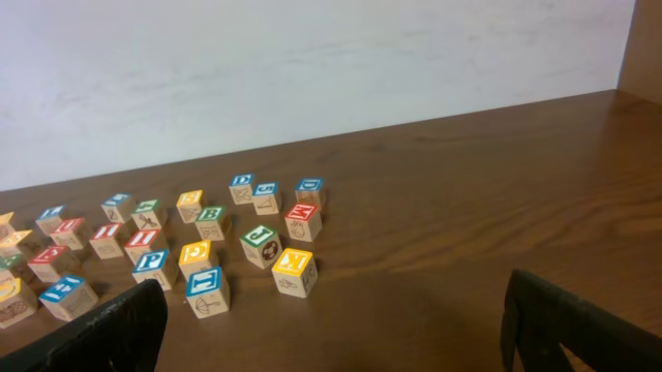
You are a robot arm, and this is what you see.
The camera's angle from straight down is 59 deg.
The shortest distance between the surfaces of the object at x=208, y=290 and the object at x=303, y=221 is 9 cm.
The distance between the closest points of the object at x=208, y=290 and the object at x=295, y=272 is 4 cm.
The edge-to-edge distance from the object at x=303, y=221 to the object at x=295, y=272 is 5 cm.
